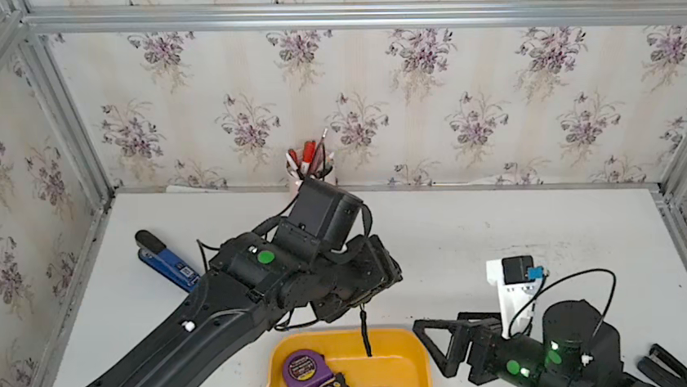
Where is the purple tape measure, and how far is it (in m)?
(302, 369), 0.934 m
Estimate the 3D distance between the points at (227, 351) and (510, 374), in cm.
31.5
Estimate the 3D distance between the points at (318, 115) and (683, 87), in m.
0.674
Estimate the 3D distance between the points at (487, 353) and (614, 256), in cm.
59.7
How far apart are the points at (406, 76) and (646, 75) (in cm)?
43.8
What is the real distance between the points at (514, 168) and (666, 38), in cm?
35.9
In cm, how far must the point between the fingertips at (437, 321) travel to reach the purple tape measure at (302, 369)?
28.2
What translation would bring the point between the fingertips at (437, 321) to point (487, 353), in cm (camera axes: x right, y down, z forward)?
4.4, 2.4, -9.6
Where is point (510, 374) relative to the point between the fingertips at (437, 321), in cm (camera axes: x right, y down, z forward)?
6.9, 4.7, -9.4
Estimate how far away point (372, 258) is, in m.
0.690
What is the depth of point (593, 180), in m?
1.270
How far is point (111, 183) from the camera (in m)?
1.245
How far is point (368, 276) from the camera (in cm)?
69.0
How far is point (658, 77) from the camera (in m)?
1.089
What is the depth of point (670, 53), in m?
1.053
